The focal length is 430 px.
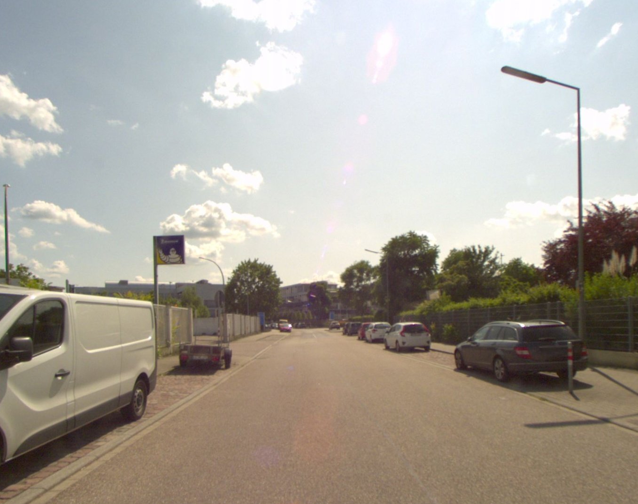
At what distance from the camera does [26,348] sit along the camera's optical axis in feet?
13.4

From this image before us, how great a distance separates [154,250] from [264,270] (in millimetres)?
50441

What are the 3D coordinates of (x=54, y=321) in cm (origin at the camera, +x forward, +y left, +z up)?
(453, 291, -75)

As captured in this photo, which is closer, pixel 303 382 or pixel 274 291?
pixel 303 382

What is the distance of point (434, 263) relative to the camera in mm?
47226

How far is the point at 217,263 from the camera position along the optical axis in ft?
126

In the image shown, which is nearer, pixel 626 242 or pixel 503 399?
pixel 503 399

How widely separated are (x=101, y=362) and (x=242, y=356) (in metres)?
16.2

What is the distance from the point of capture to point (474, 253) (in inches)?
1997

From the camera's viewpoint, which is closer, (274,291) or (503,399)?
(503,399)

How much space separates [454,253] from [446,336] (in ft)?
102

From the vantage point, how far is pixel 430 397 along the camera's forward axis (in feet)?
28.7

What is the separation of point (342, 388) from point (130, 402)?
17.3ft

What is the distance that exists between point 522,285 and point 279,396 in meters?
50.1

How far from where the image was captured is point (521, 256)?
5862 centimetres

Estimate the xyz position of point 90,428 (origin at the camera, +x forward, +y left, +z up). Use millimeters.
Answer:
(4937, 2859, -2185)

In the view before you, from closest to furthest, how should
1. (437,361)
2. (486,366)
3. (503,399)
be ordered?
(503,399) → (486,366) → (437,361)

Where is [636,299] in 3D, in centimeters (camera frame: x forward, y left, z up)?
(1310, -948, -147)

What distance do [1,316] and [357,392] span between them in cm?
725

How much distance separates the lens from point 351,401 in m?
8.34

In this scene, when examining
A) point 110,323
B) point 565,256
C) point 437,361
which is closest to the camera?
point 110,323

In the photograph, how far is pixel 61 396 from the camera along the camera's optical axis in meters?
4.44

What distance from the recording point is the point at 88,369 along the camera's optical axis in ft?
16.4
